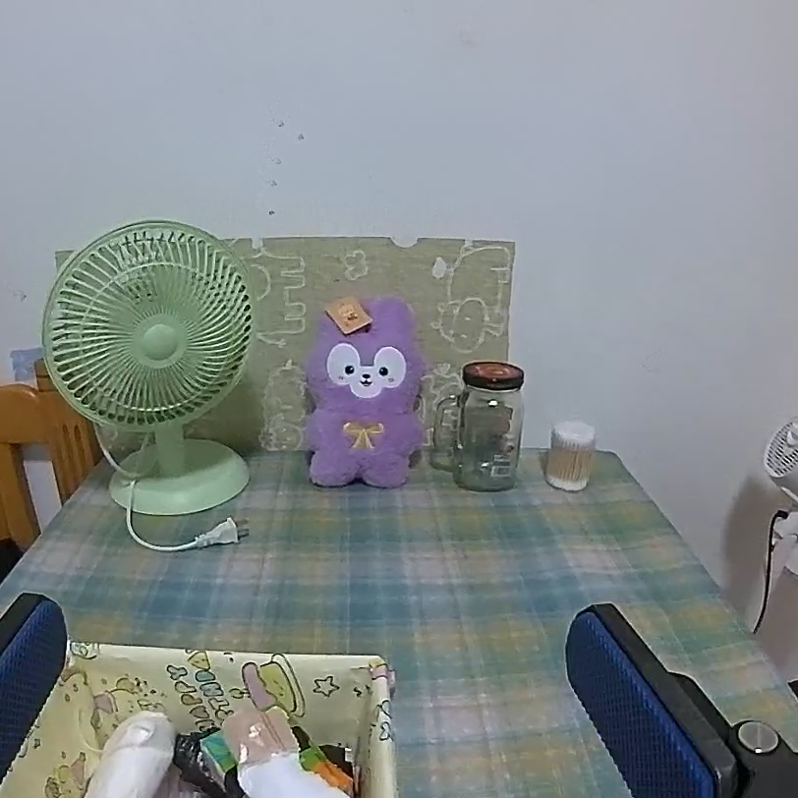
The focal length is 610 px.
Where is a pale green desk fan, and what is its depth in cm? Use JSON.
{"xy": [149, 310], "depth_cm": 55.0}
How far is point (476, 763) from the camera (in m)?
0.35
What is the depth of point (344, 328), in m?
0.71
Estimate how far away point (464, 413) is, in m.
0.68
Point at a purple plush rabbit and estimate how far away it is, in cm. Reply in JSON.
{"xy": [363, 428], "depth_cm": 68.8}
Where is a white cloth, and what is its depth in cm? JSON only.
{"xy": [139, 753], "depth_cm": 29.0}
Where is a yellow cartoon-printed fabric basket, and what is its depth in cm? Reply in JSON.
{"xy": [335, 695], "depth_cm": 32.3}
